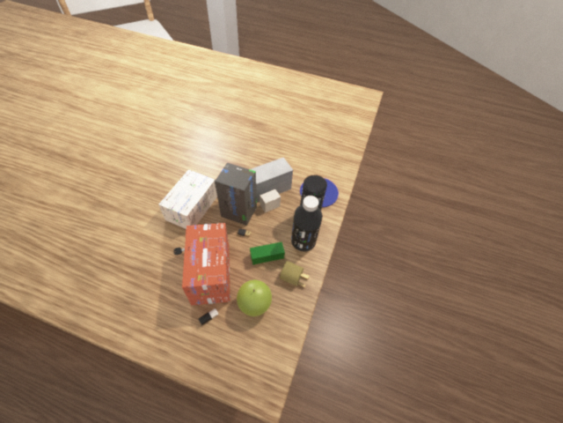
Input: What's the distance from my viewpoint to the block located at column 270, row 200? Answer in centimeters.
Output: approx. 78.9 cm
Input: Could you estimate how far the plug located at column 293, row 274 is from the camera? Answer in centimeters.
Output: approx. 68.5 cm
Input: Which one is more in the foreground, the point at column 166, row 100 or the point at column 364, row 339?
Output: the point at column 166, row 100
Input: Estimate the camera's range to the point at column 113, row 380. Answer in centimeters.
Output: approx. 112.7 cm
Input: How far are the block located at column 270, row 200 and the plug located at column 293, row 274 from each other? Answer in centimeters.
Output: approx. 19.9 cm
Input: Estimate the distance between the camera and the point at column 42, row 385. Answer in centimeters.
Output: approx. 110.8 cm
Input: I'd like the distance from the camera to the point at column 189, row 171. Answer in centimeters.
Output: approx. 80.3 cm
